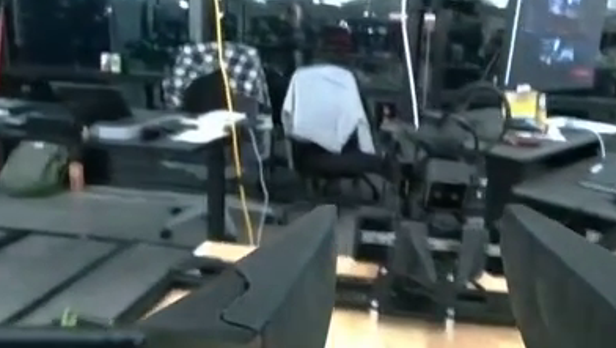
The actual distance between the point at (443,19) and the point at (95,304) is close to 249 cm.
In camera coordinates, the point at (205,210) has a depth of 350 cm.
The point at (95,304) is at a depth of 240 cm.
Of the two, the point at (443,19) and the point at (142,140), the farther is the point at (443,19).
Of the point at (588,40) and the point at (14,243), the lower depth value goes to the point at (588,40).
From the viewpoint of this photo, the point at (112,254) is 290 cm away.
